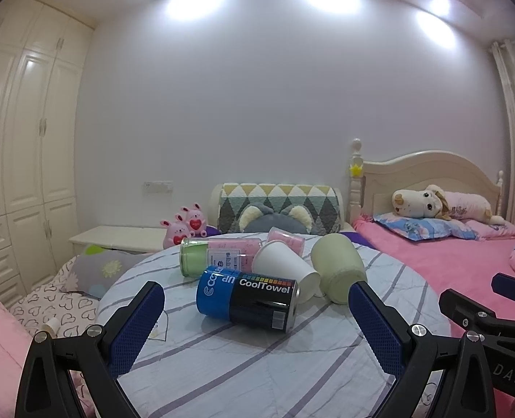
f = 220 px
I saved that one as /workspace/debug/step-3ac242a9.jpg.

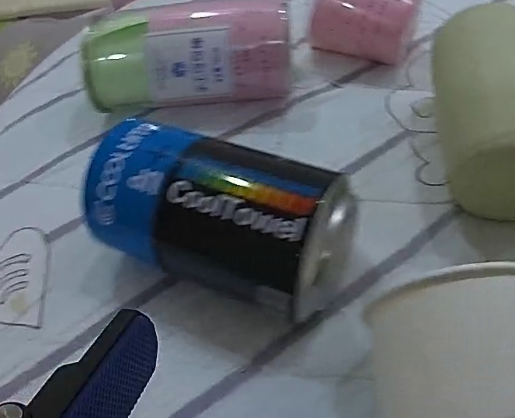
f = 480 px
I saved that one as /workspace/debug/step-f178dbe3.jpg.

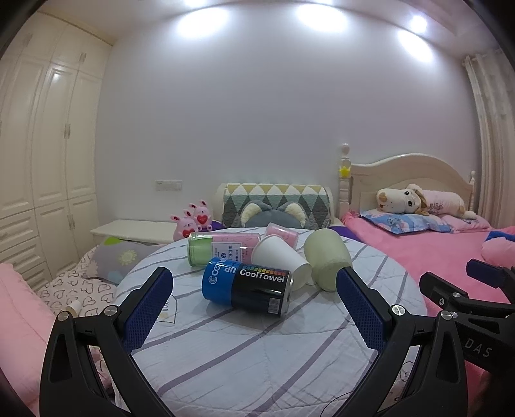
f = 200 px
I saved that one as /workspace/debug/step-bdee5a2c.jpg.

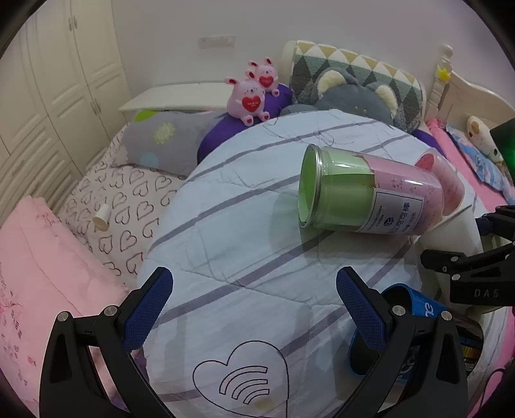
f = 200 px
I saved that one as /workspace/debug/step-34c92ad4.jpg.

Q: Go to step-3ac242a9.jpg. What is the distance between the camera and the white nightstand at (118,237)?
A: About 1.279 meters.
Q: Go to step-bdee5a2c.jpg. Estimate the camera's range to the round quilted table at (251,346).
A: Depth: 0.178 meters.
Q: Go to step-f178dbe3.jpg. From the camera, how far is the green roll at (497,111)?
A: About 0.191 meters from the camera.
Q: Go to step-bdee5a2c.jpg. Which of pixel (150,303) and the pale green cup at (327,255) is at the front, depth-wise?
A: Pixel (150,303) is closer.
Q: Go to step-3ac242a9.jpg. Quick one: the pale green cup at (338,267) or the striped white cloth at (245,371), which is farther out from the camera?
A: Farther: the pale green cup
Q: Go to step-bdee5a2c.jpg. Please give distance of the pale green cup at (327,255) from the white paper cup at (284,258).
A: Looks like 0.068 meters.
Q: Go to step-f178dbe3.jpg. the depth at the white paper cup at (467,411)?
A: Roughly 0.120 meters.
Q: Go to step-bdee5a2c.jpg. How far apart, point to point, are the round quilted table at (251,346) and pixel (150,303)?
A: I'd say 0.150 meters.
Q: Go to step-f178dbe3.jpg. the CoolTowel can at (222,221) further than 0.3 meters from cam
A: No.
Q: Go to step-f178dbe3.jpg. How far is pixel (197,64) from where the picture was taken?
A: I'd estimate 0.273 meters.
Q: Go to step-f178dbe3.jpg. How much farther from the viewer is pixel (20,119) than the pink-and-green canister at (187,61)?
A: Just about 0.061 meters.
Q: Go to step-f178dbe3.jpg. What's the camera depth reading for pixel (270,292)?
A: The camera is 0.178 meters from pixel (270,292).
